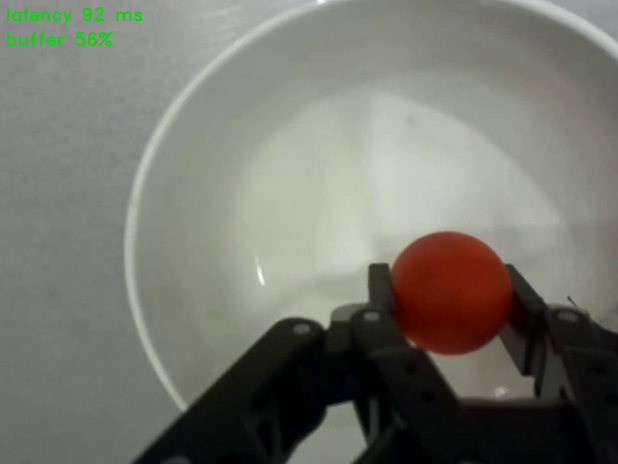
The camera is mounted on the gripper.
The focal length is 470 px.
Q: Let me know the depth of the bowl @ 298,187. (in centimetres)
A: approx. 20.2 cm
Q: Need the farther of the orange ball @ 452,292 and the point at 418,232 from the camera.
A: the point at 418,232
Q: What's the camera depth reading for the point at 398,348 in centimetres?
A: approx. 10.4 cm
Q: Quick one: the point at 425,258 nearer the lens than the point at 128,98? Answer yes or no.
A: yes
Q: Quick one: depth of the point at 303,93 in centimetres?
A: approx. 17.3 cm
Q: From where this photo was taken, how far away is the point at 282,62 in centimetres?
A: approx. 14.7 cm
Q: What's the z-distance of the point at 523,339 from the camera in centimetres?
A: approx. 13.3 cm
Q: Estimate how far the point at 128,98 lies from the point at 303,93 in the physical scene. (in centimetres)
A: approx. 9.3 cm
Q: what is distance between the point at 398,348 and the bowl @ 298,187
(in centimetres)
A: approx. 11.1 cm
